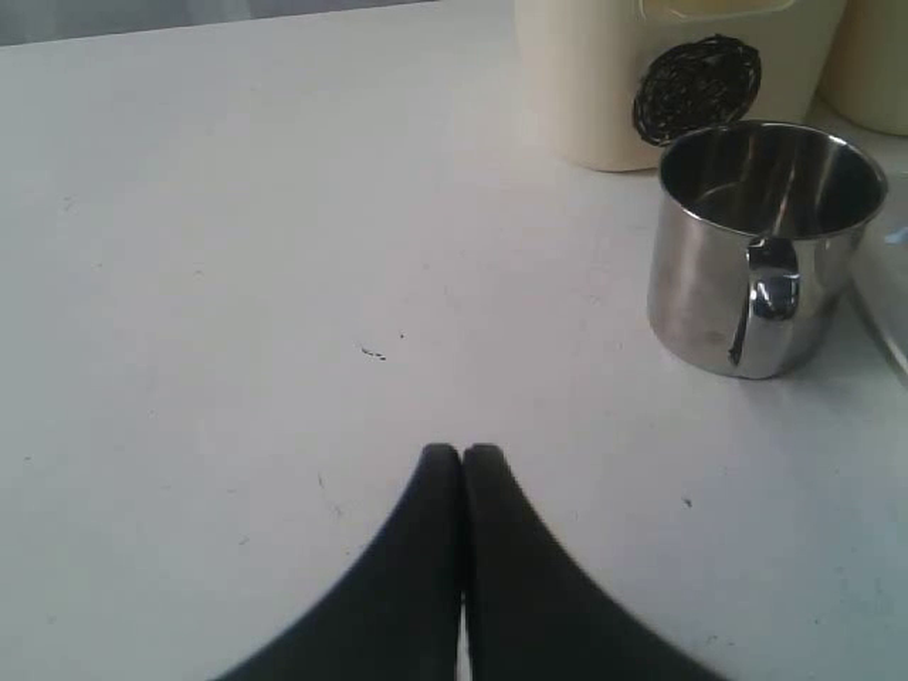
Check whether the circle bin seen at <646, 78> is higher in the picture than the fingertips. yes
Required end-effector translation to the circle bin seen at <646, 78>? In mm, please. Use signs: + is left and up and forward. [-102, 55, 292]
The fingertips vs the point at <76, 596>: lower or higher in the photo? higher
